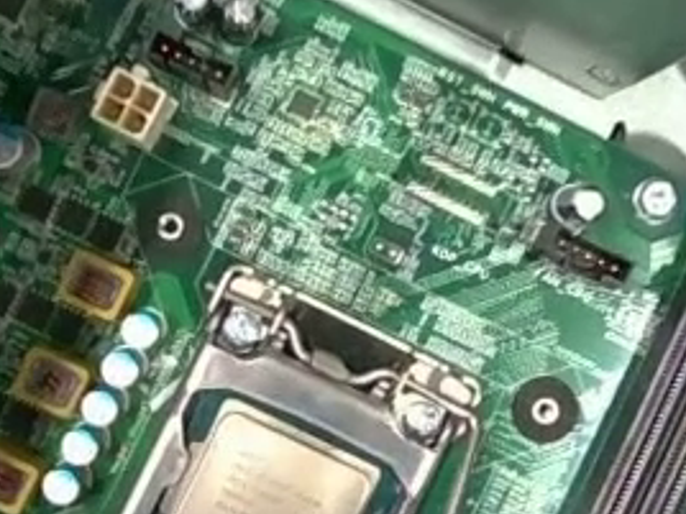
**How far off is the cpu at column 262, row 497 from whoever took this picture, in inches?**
6.9 in

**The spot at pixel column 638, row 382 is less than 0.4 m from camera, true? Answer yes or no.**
Yes

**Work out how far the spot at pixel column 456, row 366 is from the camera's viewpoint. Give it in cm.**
18.3 cm

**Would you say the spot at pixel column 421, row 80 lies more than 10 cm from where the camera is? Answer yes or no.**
Yes

